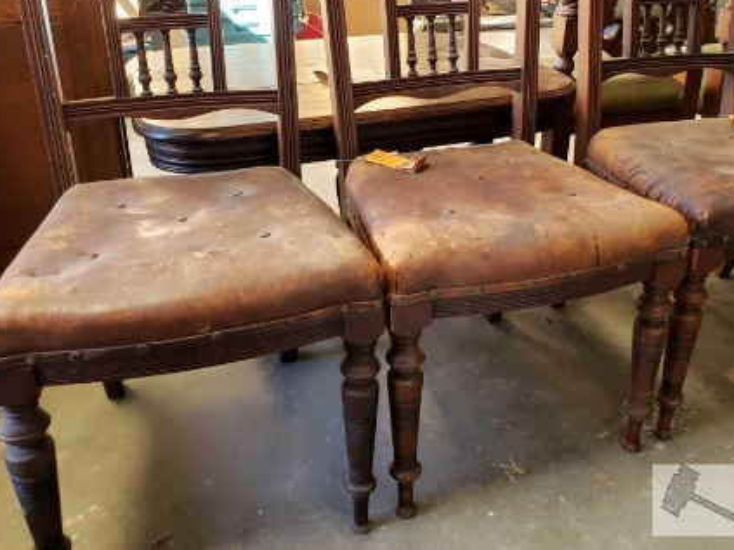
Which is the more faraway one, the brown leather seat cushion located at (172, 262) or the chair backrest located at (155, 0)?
The chair backrest, by depth.
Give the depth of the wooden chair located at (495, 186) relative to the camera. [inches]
Roughly 54.0 in from the viewpoint.
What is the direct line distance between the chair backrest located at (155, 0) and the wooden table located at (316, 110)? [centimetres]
About 30.0 cm apart.
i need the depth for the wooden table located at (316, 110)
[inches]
Roughly 60.8 in.
